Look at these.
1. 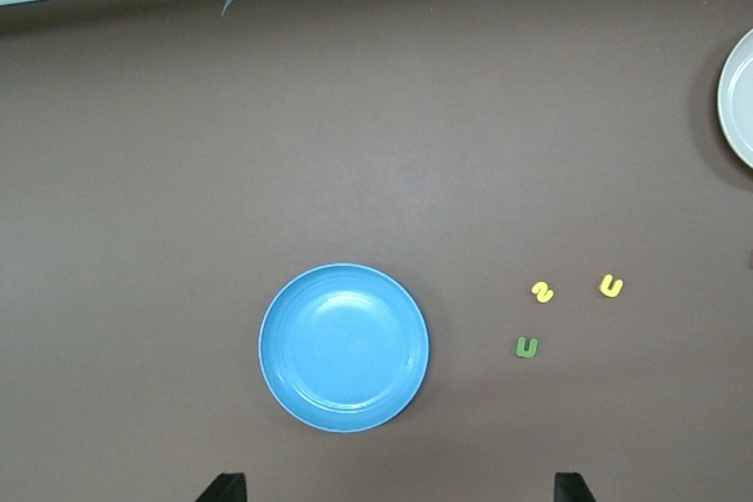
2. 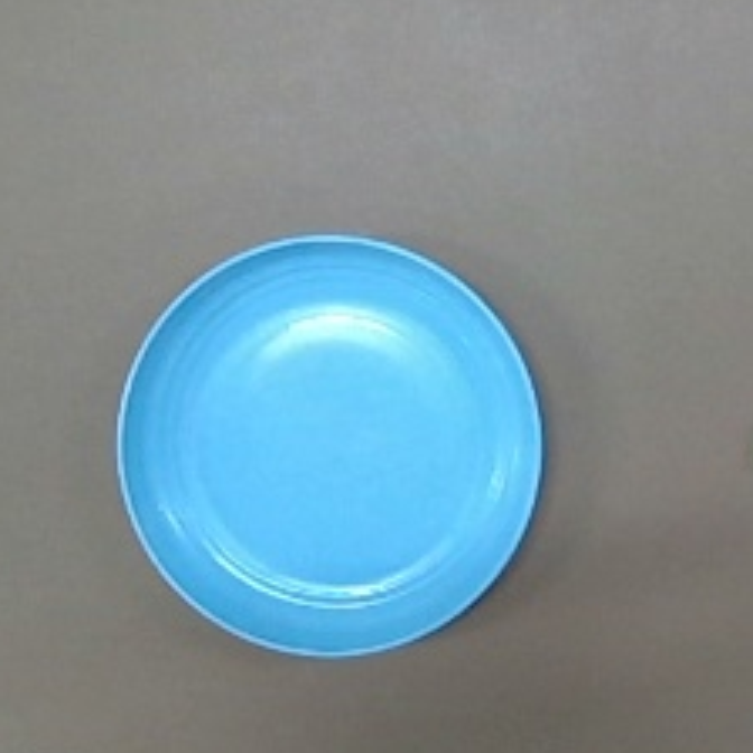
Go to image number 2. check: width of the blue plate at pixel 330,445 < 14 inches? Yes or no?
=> yes
